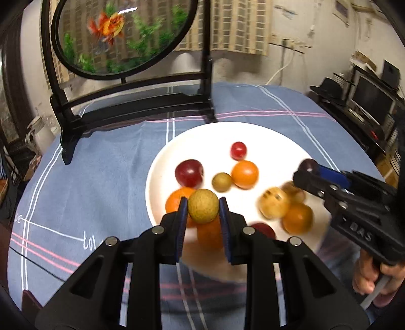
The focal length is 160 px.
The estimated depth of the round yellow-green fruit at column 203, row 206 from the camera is 0.110 m.
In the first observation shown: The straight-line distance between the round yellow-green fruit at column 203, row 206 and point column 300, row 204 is 0.124 m.
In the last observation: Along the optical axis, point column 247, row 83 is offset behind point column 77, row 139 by 0.643 m.
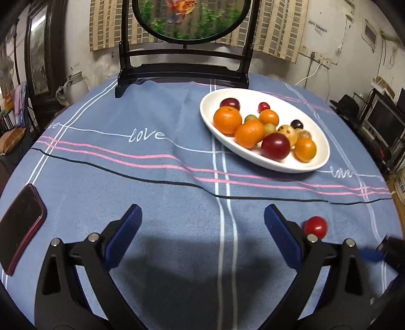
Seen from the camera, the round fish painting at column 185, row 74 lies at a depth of 0.385 m.
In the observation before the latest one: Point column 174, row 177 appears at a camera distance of 0.215 m.
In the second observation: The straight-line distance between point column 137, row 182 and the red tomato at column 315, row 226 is 0.214 m.
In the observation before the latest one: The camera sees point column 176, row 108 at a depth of 0.325 m.
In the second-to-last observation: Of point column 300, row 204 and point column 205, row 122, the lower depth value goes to point column 300, row 204.
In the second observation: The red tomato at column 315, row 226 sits 0.128 m from the camera.
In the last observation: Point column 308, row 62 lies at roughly 0.791 m from the camera.
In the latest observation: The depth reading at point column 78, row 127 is 0.226 m.
